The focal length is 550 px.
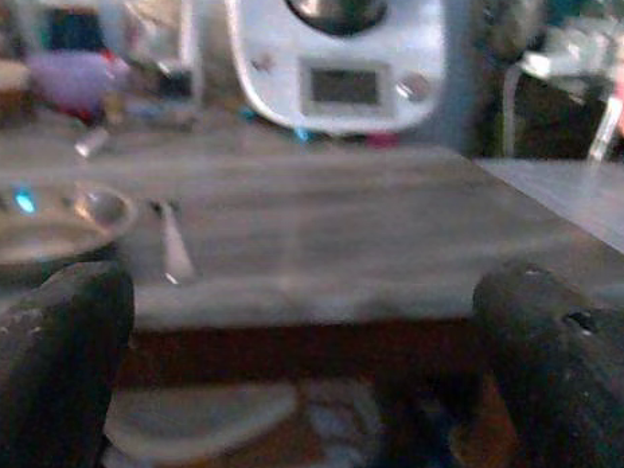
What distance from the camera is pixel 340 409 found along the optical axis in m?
0.91

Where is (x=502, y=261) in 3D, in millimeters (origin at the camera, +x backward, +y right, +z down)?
(-427, 144, 21)

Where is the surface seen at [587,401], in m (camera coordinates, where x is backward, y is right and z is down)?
(-0.067, 0.033, 0.020)

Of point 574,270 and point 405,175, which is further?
point 405,175

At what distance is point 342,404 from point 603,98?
59.1cm

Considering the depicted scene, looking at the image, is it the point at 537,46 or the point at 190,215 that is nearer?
the point at 190,215

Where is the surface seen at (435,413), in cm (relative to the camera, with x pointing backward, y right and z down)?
(-98.4, 21.9, 32.2)

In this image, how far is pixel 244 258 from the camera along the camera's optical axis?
392 mm

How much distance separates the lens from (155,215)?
449 mm

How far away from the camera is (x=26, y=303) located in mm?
74

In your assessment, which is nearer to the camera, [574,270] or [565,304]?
[565,304]

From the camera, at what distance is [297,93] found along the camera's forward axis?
27.84 inches

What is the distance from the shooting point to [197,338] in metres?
0.34

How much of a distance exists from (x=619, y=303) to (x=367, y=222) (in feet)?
0.64

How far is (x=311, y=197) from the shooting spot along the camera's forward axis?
1.707 ft

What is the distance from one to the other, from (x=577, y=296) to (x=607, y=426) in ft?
0.08

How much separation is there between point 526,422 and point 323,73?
683 mm

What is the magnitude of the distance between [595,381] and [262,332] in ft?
0.97

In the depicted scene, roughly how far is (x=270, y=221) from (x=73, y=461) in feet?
1.28

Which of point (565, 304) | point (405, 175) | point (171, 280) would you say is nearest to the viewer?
point (565, 304)

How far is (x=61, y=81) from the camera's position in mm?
713

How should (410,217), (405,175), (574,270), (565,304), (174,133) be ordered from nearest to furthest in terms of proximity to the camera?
(565,304)
(574,270)
(410,217)
(405,175)
(174,133)

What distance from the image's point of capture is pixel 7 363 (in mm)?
62
